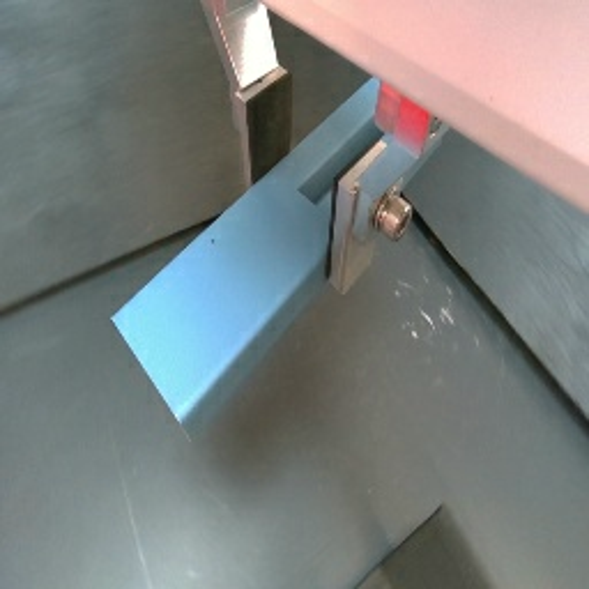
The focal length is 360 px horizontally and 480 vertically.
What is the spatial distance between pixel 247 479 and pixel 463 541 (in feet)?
0.35

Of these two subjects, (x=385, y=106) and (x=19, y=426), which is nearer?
(x=385, y=106)

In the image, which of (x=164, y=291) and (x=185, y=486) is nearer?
(x=164, y=291)

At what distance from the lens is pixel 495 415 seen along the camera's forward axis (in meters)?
0.23

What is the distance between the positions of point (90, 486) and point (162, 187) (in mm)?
152

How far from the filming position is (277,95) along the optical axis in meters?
0.13

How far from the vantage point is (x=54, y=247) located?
236 mm

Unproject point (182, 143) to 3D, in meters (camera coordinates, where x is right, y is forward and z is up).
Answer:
(-0.076, 0.260, 0.082)

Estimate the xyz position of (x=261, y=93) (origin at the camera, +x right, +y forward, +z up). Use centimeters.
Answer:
(-0.9, 12.7, 5.4)

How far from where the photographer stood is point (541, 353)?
9.14 inches

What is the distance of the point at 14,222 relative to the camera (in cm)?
22.5

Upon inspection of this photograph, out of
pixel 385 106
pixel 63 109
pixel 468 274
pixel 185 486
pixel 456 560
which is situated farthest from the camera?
pixel 468 274

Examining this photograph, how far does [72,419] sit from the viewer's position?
0.21m

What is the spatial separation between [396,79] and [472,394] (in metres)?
0.21

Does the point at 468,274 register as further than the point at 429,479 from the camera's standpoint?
Yes

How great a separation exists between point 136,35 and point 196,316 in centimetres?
19.6

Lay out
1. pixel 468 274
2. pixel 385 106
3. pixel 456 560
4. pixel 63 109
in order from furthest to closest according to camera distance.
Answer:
pixel 468 274 → pixel 63 109 → pixel 456 560 → pixel 385 106

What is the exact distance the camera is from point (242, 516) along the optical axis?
190mm

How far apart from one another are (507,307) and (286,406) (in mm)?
161

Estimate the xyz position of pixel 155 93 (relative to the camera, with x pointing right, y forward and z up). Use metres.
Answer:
(-0.092, 0.248, 0.105)

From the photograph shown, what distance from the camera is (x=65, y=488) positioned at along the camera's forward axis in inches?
7.47

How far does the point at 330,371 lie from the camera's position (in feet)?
0.76

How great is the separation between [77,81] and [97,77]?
13 millimetres
